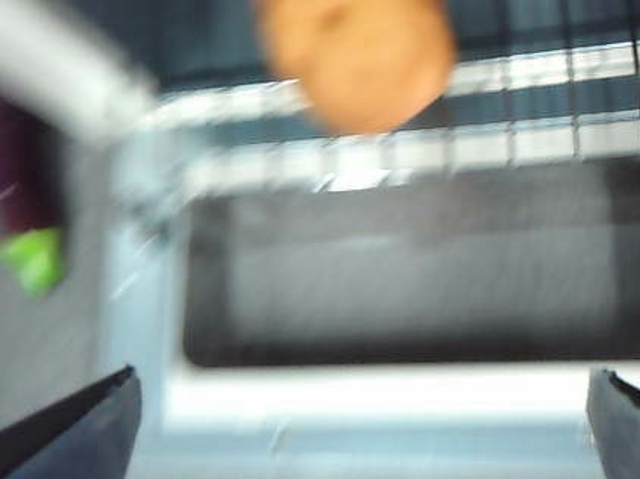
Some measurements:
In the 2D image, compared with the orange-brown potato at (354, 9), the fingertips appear lower.
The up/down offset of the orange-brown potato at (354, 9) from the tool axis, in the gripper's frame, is 2.6 in up.
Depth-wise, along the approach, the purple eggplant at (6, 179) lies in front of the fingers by 8.4 in.
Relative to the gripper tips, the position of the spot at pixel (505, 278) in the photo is higher.
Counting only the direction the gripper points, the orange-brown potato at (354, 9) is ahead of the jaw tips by 4.2 in.
